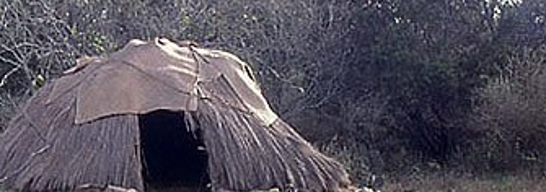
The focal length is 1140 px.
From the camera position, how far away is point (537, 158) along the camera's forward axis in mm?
18717

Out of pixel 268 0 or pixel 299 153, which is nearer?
pixel 299 153

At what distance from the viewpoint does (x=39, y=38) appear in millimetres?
21850

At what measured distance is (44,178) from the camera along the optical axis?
13.7m

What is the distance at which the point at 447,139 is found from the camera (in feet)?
72.1

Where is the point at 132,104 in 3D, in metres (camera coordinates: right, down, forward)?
(-1.74, 0.11, 14.03)

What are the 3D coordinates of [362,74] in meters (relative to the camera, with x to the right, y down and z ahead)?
(1.74, -0.43, 22.41)

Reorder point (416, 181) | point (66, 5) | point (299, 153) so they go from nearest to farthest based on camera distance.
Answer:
point (299, 153), point (416, 181), point (66, 5)

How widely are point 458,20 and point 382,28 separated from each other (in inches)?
59.4

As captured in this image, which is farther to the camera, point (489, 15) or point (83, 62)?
point (489, 15)

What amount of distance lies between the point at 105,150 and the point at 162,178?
2759 mm

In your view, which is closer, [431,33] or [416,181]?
[416,181]

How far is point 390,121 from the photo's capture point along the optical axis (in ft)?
72.1

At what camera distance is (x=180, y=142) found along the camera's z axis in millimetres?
17126

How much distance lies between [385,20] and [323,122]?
2394 mm

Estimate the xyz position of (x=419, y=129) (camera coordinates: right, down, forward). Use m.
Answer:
(2.83, 0.64, 22.31)

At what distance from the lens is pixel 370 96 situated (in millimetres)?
22214

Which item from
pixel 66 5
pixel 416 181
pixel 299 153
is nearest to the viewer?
pixel 299 153

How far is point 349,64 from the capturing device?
885 inches

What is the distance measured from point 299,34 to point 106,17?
373 cm

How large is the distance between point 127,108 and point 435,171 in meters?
7.48

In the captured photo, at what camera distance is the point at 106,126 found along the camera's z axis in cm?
1390

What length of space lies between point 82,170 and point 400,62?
376 inches
